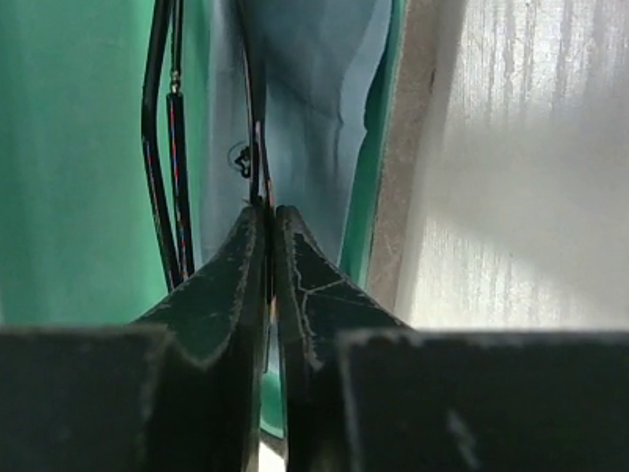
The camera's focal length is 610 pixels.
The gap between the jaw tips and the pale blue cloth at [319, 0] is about 5.2 cm.
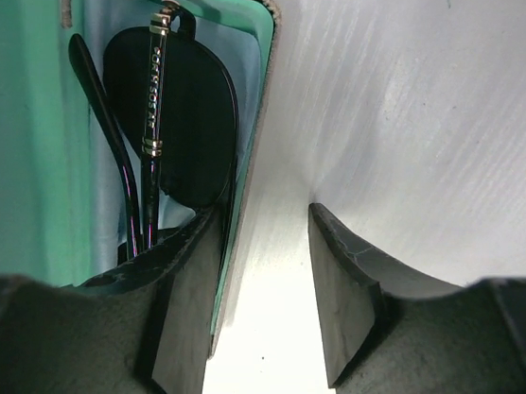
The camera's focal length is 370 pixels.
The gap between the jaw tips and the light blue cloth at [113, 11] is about 8.9 cm.
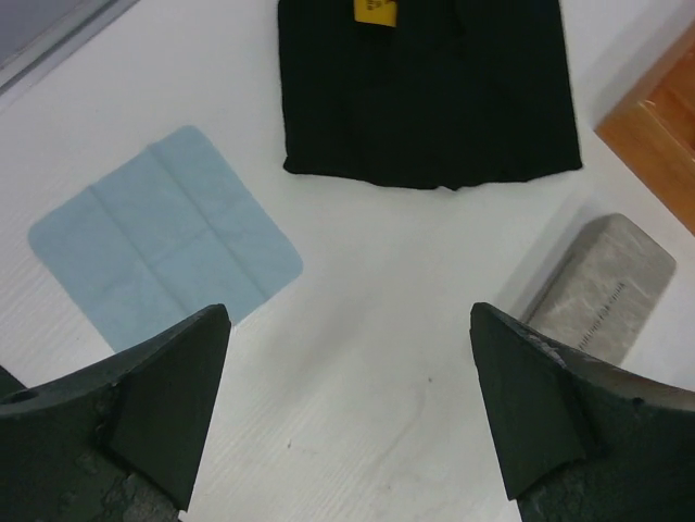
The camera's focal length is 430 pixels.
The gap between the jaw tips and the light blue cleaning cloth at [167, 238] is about 19.1 cm.
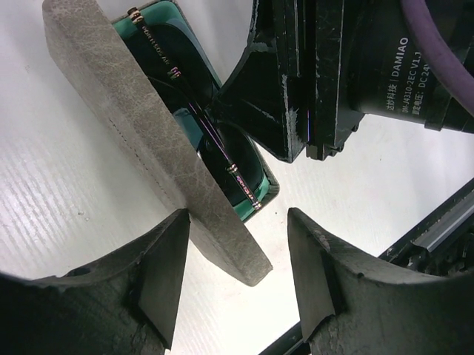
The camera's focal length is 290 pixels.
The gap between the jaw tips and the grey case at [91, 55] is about 9.5 cm.
